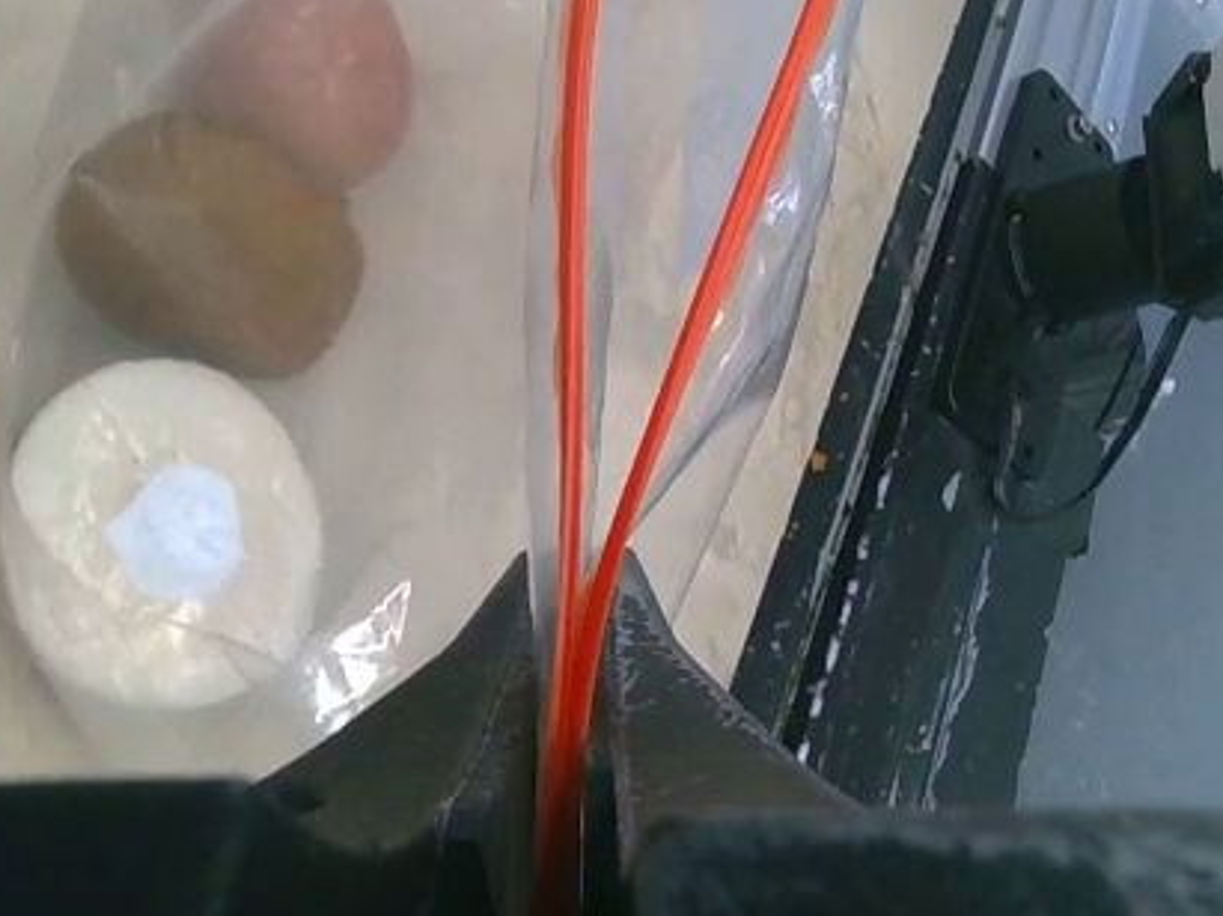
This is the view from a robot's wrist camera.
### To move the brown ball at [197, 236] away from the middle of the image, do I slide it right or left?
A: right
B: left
B

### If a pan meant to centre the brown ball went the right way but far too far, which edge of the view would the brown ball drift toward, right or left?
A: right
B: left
A

